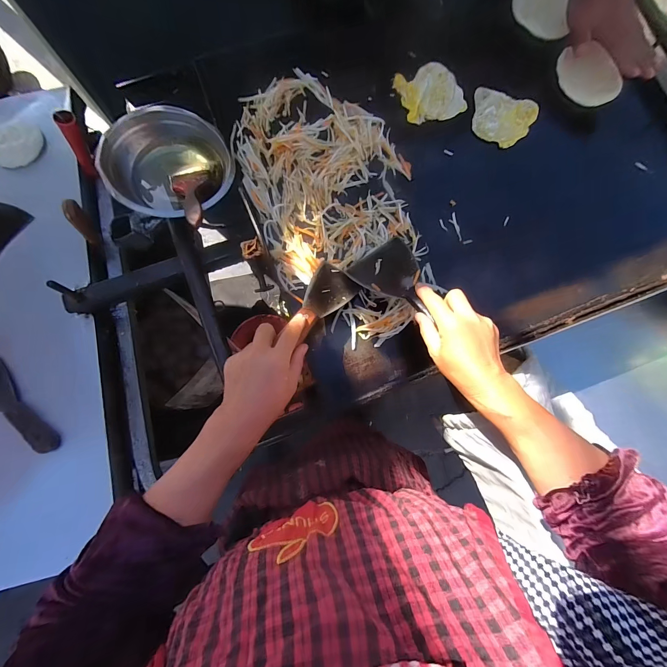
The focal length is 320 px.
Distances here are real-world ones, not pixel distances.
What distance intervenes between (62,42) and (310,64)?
49.26 inches

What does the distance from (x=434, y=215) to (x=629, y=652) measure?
50.2 cm

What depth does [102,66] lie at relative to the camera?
4.179 feet

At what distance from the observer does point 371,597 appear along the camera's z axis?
0.653ft

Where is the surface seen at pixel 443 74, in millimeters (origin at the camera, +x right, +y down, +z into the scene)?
(188, -443, 554)

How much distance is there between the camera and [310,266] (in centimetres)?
47.8

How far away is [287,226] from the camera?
495 millimetres

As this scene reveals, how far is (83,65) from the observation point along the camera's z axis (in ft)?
4.035

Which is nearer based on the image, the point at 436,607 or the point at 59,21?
the point at 436,607

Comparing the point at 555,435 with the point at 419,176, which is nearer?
the point at 555,435

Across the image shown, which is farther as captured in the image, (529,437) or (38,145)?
(38,145)

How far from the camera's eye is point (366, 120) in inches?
21.10

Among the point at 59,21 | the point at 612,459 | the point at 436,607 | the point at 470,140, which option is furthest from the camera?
the point at 59,21

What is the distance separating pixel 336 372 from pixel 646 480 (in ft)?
1.118

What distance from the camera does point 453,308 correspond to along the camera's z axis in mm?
386

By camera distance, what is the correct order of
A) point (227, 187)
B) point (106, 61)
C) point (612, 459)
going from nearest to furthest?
point (612, 459) < point (227, 187) < point (106, 61)

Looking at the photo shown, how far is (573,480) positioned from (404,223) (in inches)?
15.26

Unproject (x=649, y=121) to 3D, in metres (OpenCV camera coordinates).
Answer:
(0.575, -0.386, 0.588)

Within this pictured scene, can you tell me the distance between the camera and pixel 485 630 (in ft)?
0.567

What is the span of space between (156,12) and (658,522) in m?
2.003

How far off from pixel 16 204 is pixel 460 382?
2.745 feet

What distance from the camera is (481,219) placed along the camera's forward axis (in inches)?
20.39

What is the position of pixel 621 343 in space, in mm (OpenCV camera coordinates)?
(605, 20, 679)
